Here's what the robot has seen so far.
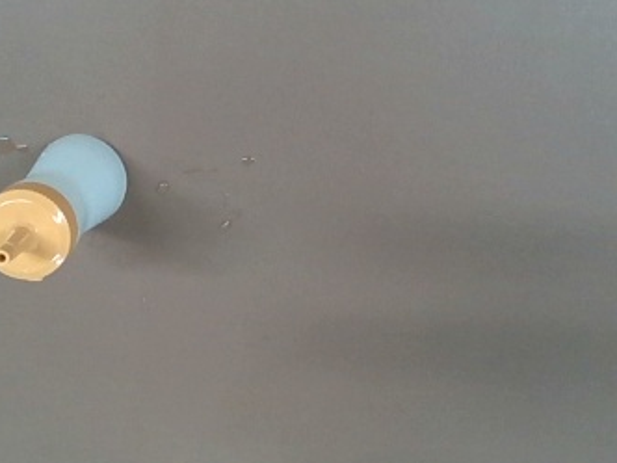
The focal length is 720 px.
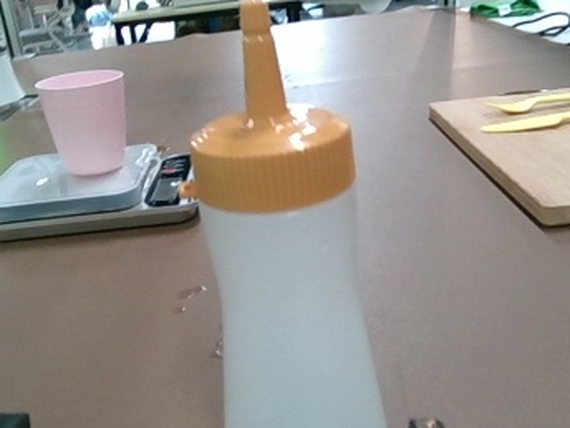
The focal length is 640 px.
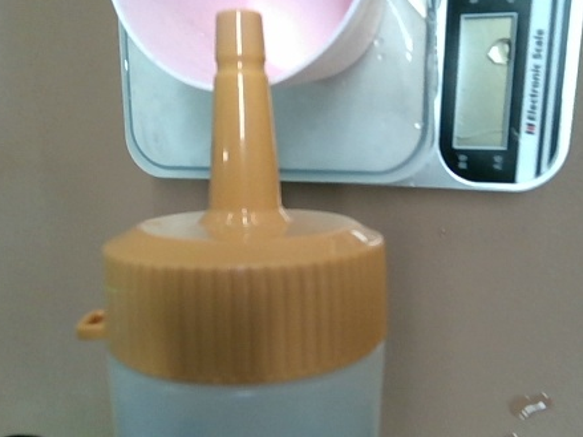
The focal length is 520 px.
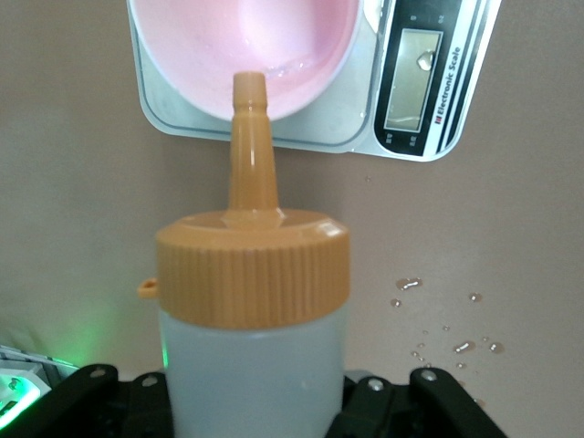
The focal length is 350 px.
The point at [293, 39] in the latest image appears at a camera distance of 7.4 inches.
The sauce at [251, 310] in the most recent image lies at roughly 2.9 inches from the camera.
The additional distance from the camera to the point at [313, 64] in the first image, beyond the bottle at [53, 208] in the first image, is 6.0 inches.
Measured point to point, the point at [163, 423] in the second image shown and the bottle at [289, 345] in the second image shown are 5.5 inches apart.
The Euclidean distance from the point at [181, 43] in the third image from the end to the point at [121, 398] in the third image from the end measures 54.2 inches.
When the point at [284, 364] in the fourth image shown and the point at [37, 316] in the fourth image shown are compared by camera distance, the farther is the point at [37, 316] in the fourth image shown.
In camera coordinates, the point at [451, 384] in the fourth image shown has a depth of 4.1 inches.
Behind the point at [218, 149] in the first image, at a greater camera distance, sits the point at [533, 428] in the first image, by 3.7 inches.
